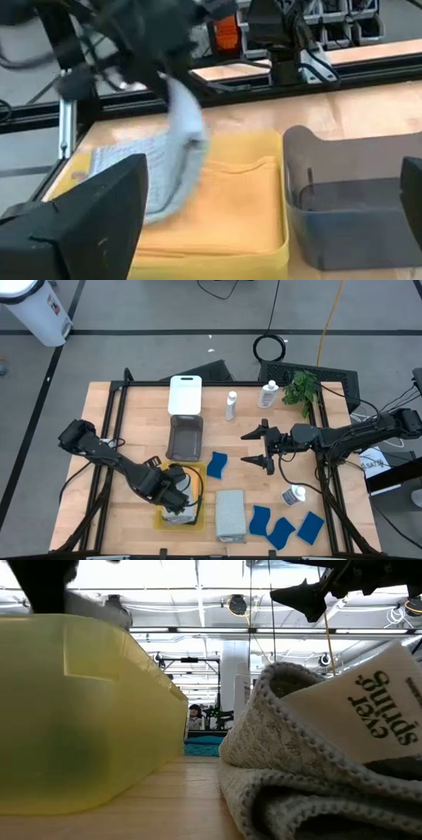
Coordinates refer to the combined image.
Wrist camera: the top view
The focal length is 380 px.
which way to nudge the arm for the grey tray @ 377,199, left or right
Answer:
right
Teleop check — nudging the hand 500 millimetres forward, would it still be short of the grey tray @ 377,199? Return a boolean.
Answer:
false
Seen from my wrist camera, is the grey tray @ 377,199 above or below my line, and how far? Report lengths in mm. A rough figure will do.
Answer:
down: 185 millimetres
